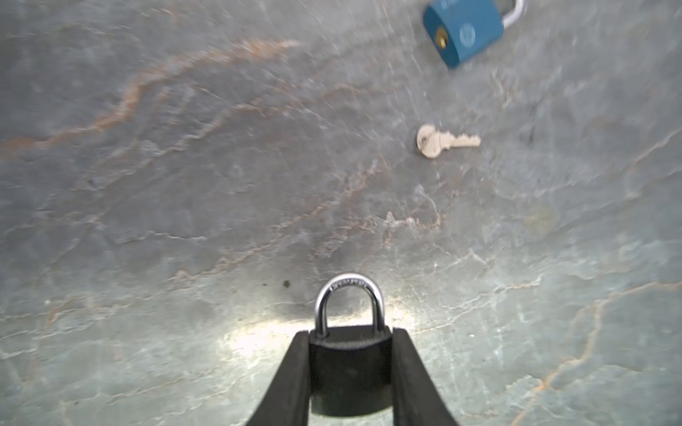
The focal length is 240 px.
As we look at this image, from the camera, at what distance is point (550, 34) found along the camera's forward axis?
16.2cm

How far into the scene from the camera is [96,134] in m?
0.133

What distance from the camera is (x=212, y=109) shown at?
13.9 cm

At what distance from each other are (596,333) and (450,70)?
19.7 centimetres

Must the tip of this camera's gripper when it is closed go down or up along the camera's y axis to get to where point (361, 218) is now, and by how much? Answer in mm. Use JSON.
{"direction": "up", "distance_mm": 46}

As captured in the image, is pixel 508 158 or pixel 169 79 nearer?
pixel 169 79

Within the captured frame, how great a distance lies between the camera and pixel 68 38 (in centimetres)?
13.1

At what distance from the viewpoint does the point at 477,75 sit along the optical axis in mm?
156

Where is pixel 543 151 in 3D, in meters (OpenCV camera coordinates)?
(0.134, -0.037, 0.162)

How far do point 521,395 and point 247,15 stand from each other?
0.287m

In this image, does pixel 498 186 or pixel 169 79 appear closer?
pixel 169 79

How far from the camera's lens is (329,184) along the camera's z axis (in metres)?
0.146

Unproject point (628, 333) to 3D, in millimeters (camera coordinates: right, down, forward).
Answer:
(201, 82, 170)

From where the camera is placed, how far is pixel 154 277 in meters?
0.136

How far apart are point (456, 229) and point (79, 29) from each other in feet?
0.798

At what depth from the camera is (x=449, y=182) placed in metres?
0.155

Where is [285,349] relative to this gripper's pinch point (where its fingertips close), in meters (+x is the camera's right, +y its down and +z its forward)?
(-0.036, 0.028, 0.050)

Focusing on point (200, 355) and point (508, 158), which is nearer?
point (200, 355)

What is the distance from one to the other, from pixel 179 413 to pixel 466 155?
8.91 inches

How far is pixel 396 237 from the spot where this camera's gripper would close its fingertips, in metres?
0.074

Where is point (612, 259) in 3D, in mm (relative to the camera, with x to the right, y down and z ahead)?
(188, 33, 168)

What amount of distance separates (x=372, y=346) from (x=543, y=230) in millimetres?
151

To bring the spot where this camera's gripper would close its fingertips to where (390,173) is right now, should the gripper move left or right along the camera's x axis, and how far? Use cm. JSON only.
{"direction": "right", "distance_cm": 2.9}

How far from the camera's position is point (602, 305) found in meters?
0.168

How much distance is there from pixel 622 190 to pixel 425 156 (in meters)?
0.147
